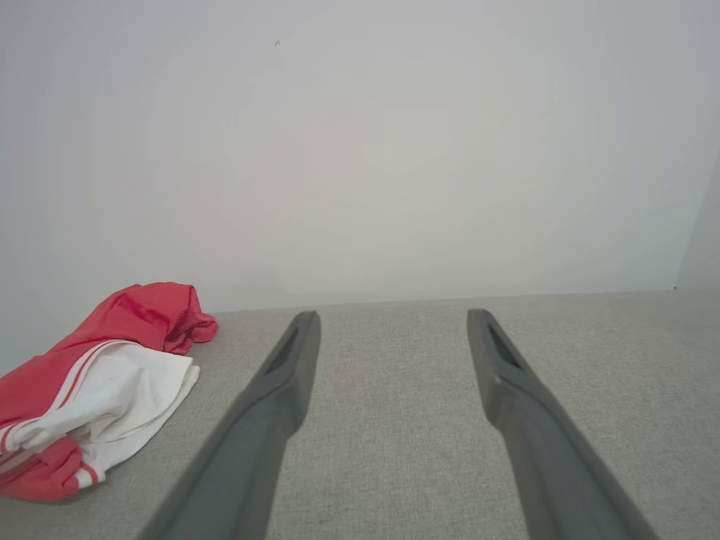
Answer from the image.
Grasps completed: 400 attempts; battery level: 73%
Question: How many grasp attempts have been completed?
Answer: 400 attempts

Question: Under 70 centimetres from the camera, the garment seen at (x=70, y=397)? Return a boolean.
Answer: true

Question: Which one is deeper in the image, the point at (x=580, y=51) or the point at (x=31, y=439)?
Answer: the point at (x=580, y=51)

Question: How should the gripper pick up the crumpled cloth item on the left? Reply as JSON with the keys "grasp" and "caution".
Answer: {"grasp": "pinch a raised fold between the fingers and lift slowly", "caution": "the fabric is soft and may unfold or drag as it is lifted"}

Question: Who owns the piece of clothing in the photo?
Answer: The photo doesn't show who owns it.

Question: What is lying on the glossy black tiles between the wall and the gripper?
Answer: The surface is grey and fabric-like, not black tiles.

